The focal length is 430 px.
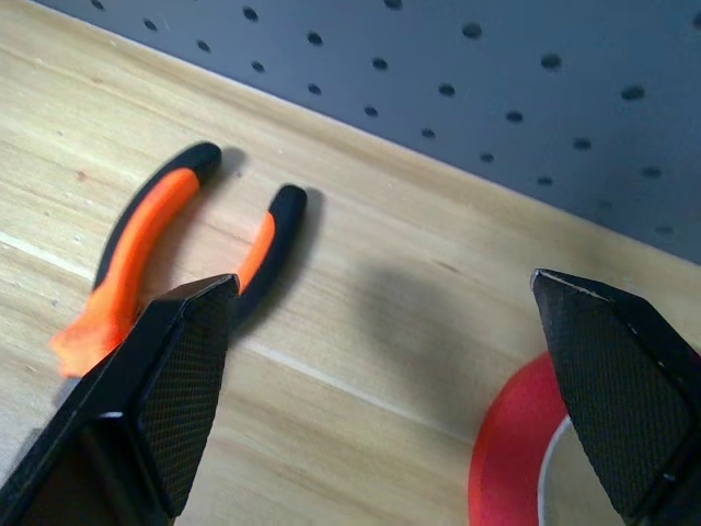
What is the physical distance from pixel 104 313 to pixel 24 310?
0.037 meters

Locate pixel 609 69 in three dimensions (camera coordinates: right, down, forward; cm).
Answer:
(7.6, -5.5, 12.3)

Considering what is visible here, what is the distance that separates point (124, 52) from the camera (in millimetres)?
183

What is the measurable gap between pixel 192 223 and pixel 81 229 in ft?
0.128

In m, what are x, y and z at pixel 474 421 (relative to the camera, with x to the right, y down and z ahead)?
(0.044, 0.054, 0.146)

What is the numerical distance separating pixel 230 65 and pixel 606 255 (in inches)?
6.75

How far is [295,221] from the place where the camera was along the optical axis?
15.6 cm

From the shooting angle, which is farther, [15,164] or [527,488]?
[15,164]

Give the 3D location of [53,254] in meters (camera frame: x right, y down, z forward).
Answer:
(-0.103, -0.003, 0.151)

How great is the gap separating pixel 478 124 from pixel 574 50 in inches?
1.61

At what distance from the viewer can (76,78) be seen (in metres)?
0.177

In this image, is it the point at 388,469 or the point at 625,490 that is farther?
the point at 388,469

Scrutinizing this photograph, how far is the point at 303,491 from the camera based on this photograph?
0.442 ft

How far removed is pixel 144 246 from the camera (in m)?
0.145

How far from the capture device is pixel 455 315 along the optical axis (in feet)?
0.517

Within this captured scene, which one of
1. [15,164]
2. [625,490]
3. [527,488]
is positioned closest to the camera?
[625,490]

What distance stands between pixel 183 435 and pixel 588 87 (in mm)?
142

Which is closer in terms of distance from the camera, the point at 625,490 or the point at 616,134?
the point at 625,490

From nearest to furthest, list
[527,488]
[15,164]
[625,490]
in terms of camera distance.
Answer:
[625,490] < [527,488] < [15,164]

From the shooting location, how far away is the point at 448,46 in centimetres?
13.5

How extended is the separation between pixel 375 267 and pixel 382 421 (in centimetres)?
5.4

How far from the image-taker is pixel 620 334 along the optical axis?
0.071 metres

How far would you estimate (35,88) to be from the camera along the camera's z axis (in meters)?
0.174
